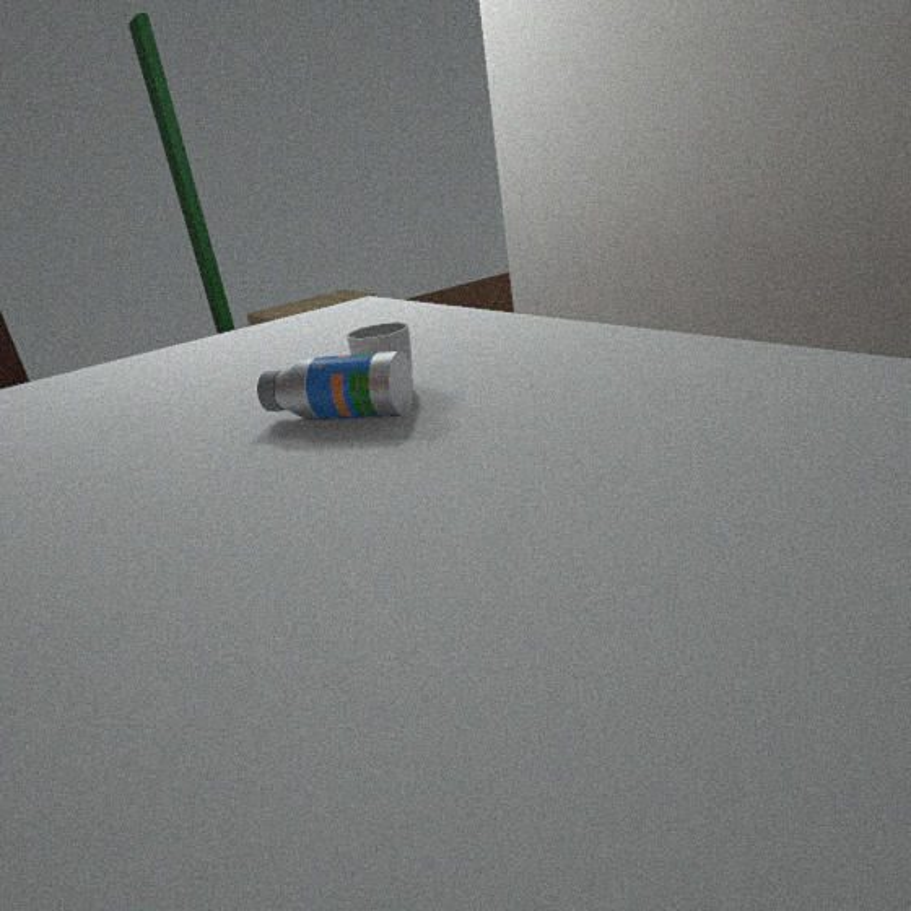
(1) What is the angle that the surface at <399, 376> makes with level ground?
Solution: 90°
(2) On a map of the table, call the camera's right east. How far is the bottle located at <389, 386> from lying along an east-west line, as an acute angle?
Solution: 16°
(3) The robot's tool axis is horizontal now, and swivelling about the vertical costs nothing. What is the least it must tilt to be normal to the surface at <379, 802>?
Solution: 90°
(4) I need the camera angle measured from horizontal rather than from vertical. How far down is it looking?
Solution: 23°
